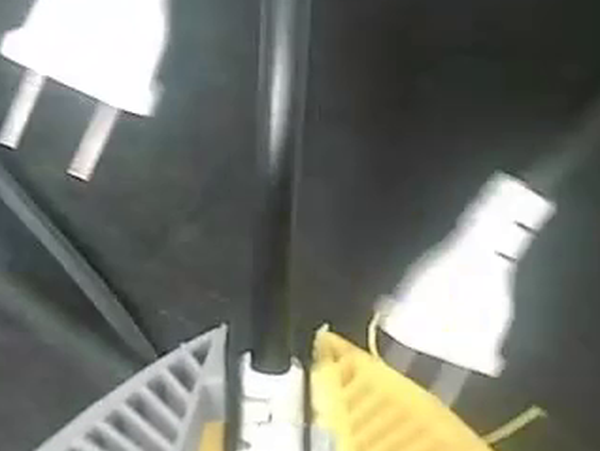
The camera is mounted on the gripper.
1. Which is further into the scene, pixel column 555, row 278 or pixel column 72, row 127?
pixel column 555, row 278
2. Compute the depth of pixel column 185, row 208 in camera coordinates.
about 16.5 cm
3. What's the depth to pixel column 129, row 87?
about 14.2 cm
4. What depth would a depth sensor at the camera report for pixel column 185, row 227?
about 16.7 cm
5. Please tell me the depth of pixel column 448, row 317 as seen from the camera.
about 16.7 cm
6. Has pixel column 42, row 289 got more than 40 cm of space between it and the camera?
nope
